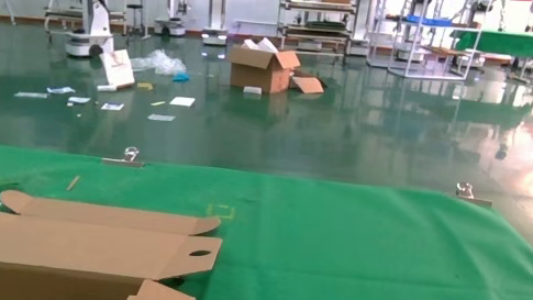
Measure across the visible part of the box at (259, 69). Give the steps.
True size ≈ 58.7 cm
Edges: (231, 68), (289, 72)
Size in the image = √((289 − 231)² + (72 − 68)²) = 58 px
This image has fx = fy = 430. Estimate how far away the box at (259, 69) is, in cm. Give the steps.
Distance from the camera = focal length × true size / size in the image = 430 × 58.7 / 58 = 435.2 cm
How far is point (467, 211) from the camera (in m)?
0.67
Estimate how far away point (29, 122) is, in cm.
321.2
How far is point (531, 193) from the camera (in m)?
2.58
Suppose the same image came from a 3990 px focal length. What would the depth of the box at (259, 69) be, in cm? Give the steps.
Distance from the camera = focal length × true size / size in the image = 3990 × 58.7 / 58 = 4038.2 cm
